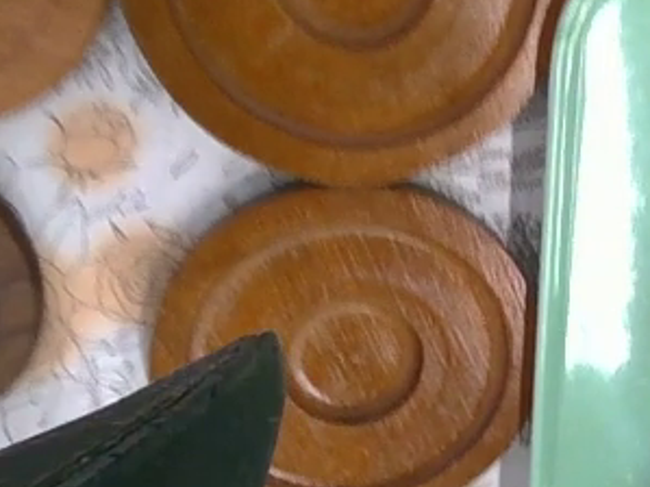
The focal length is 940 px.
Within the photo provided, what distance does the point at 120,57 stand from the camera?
0.252 m

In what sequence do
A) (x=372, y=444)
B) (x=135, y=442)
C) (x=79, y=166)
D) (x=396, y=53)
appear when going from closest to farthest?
1. (x=135, y=442)
2. (x=396, y=53)
3. (x=79, y=166)
4. (x=372, y=444)

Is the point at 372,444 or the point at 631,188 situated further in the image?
the point at 372,444

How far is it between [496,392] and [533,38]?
0.106m

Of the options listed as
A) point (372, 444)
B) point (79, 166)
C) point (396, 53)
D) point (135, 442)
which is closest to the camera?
point (135, 442)

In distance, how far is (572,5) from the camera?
0.224 m

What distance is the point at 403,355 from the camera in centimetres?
27.4

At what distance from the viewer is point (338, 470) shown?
0.937 feet

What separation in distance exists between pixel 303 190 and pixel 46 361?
8.8 cm

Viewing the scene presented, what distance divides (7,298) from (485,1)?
0.479 ft

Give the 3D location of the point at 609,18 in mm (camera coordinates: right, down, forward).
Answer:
(75, -60, 240)

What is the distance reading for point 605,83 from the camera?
0.247 metres

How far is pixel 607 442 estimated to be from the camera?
289 millimetres

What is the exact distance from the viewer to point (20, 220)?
268 millimetres

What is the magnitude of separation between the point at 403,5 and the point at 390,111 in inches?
1.07

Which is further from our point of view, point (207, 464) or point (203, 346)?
point (203, 346)

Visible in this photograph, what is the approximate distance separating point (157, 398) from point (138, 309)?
0.528 feet

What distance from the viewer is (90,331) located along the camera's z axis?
0.280 m

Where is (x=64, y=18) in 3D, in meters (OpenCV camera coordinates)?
(-0.059, -0.053, 0.242)

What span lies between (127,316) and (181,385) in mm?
158

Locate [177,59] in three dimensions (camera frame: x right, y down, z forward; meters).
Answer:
(-0.034, -0.044, 0.241)

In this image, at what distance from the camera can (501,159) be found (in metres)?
0.259

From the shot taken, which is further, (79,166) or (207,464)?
(79,166)
